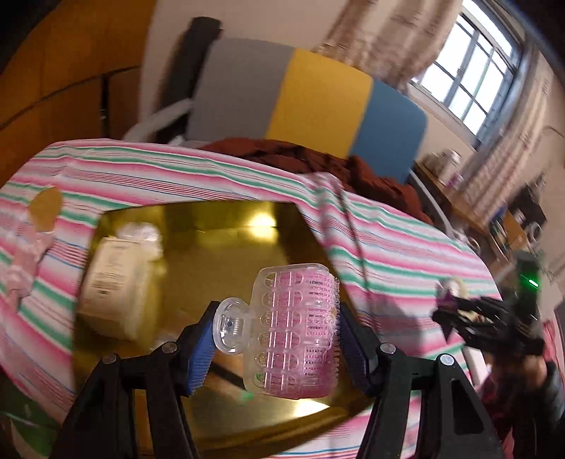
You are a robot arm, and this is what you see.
### Distance of the point at <406, 123> from the lens? I need it in centimetres.
82.0 cm

### Where along the depth axis is the point at <119, 244>, counting from the camera? I need it in centimetres.
18.8 cm

### Now find how far the point at <434, 287> is from the point at <105, 344>. I need it in centimetres.
57.5 cm

